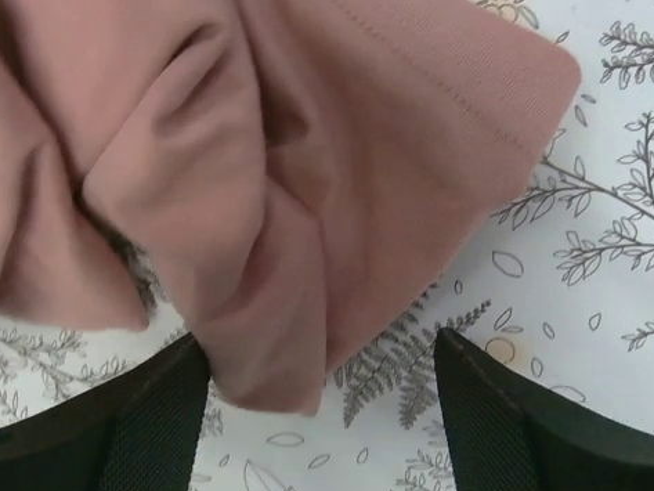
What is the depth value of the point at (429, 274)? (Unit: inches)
In camera coordinates, the point at (429, 274) has a depth of 5.6 inches.
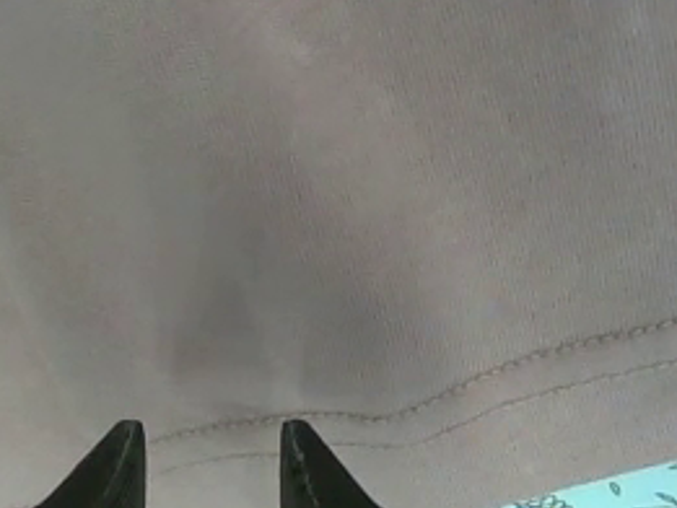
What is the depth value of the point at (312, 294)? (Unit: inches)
In camera coordinates, the point at (312, 294) has a depth of 6.3 inches.
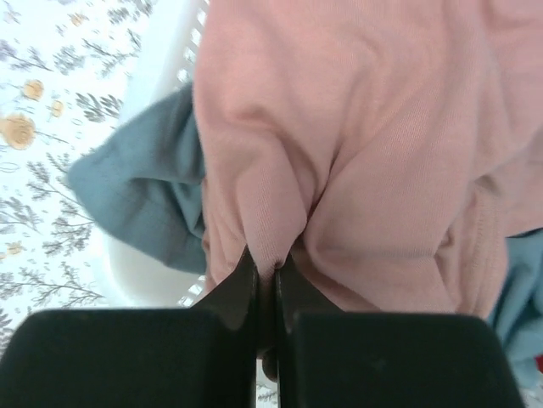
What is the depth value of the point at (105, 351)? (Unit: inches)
In camera coordinates, the point at (105, 351) has a depth of 1.2 inches.
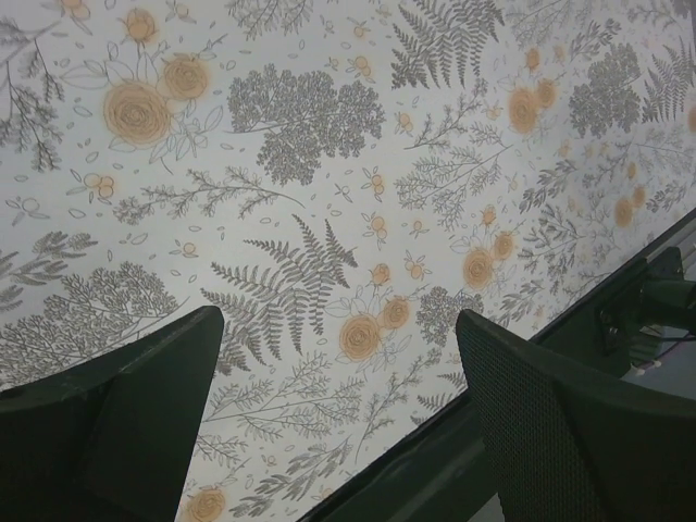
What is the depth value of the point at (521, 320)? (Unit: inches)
In camera coordinates, the point at (521, 320) has a depth of 18.3 inches.
